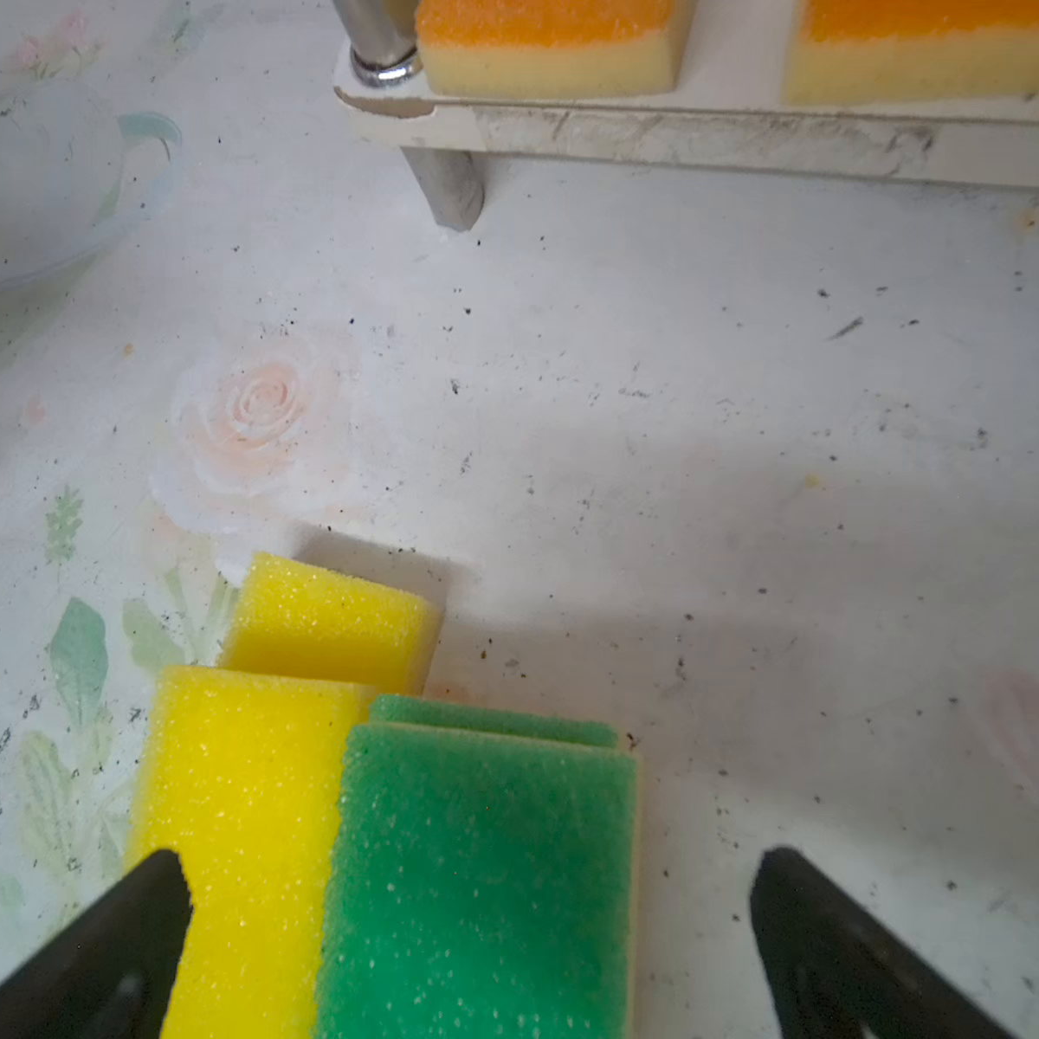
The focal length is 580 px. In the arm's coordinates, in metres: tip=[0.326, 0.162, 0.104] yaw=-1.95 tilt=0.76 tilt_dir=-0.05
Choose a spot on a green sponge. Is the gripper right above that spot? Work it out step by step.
Green sponge: at (483, 860)
Spot straight below the gripper: (522, 832)
Offset right in the image ≈ -0.009 m
Offset up in the image ≈ -0.006 m
Image right, in the arm's axes = (cos(yaw), sin(yaw)) = (cos(-1.95), sin(-1.95)) = (-0.370, -0.929)
Image up, in the arm's axes = (-sin(yaw), cos(yaw)) = (0.929, -0.370)
Move = offset right × image right + offset up × image up = -0.009 × (-0.370, -0.929) + (-0.006) × (0.929, -0.370) = (-0.002, 0.011) m
Target = tip + move = (0.326, 0.162) + (-0.002, 0.011) = (0.324, 0.173) m
Distance to move = √((-0.002)² + 0.011²) = 0.011 m
Lined up (within 0.02 m)? 0.011 < 0.02, so yes
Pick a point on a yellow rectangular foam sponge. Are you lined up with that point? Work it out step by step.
Yellow rectangular foam sponge: at (500, 48)
Spot straight below the gripper: (522, 832)
Offset right in the image ≈ 0.002 m
Offset up in the image ≈ 0.178 m
Image right, in the arm's axes = (cos(yaw), sin(yaw)) = (cos(-1.95), sin(-1.95)) = (-0.370, -0.929)
Image up, in the arm's axes = (-sin(yaw), cos(yaw)) = (0.929, -0.370)
Move = offset right × image right + offset up × image up = 0.002 × (-0.370, -0.929) + 0.178 × (0.929, -0.370) = (0.165, -0.068) m
Target = tip + move = (0.326, 0.162) + (0.165, -0.068) = (0.491, 0.094) m
Distance to move = √(0.165² + (-0.068)²) = 0.178 m
Lined up (within 0.02 m)? 0.178 ≥ 0.02, so no
